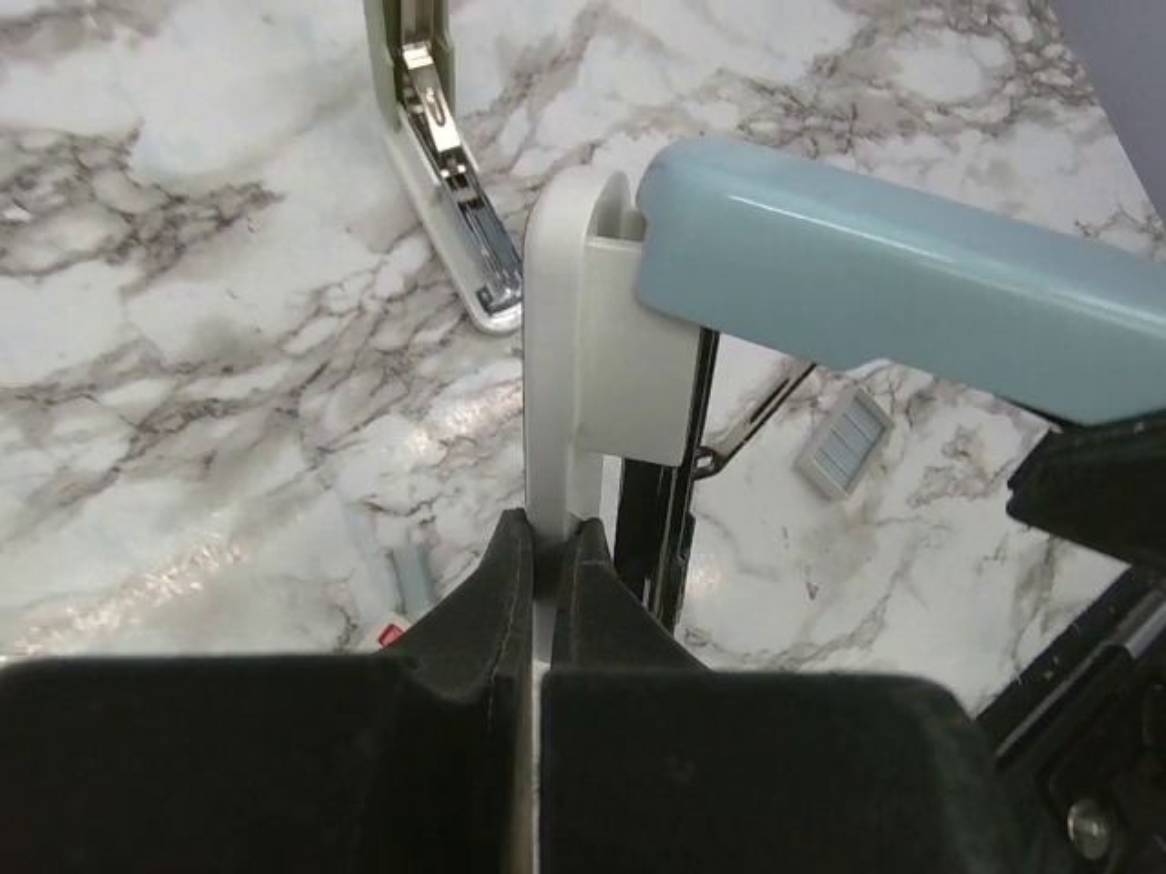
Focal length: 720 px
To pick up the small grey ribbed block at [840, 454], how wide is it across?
3.6 centimetres.
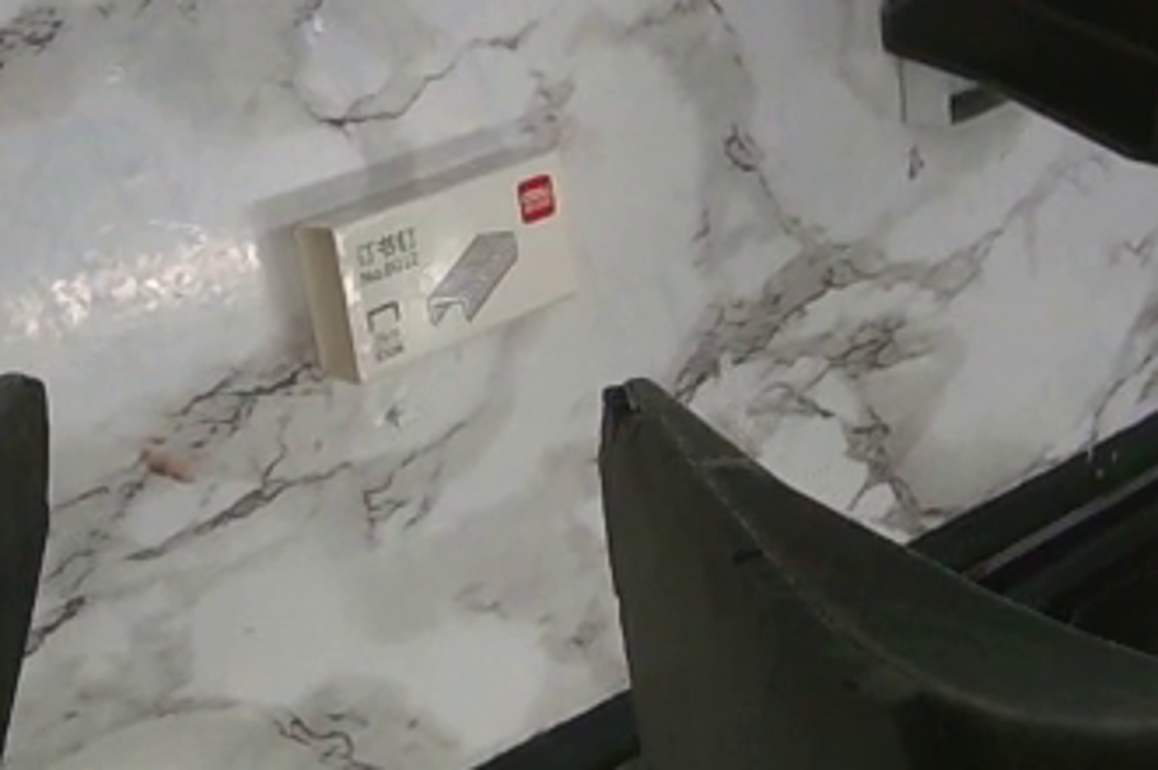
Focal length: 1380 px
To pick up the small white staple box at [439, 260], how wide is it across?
3.1 centimetres.
